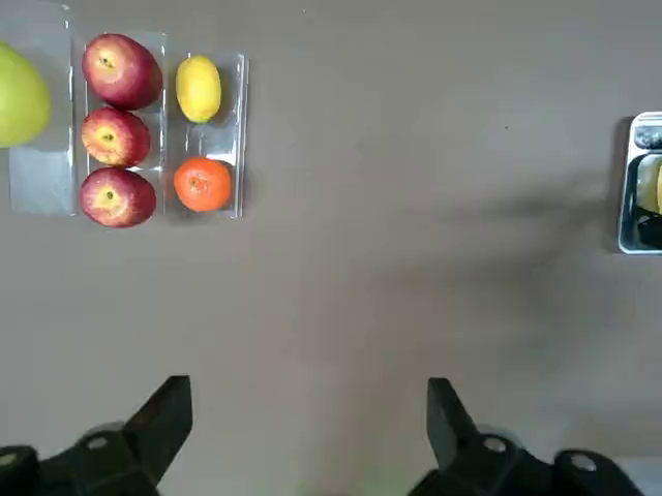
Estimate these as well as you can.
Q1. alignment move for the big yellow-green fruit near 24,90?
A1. 30.2 cm left and 18.1 cm up, roughly.

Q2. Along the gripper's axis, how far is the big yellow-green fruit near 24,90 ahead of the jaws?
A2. About 25.9 cm, forward only.

